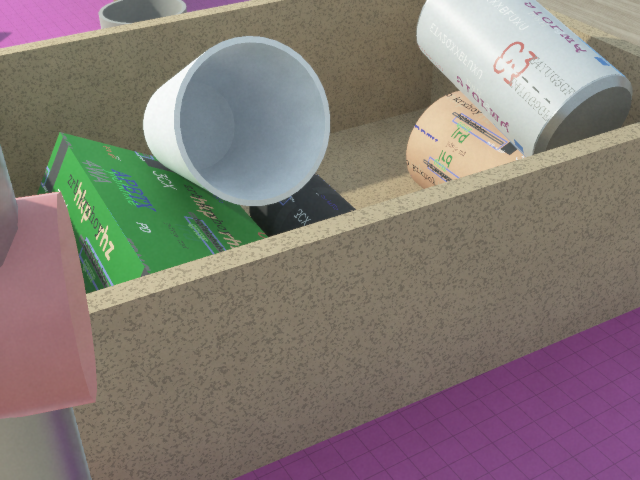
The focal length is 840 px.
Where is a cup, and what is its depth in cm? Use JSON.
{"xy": [242, 121], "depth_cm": 50.5}
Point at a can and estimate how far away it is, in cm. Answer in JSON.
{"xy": [524, 71], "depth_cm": 44.8}
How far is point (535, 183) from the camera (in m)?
0.401
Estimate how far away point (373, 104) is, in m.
0.698
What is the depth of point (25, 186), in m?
0.587
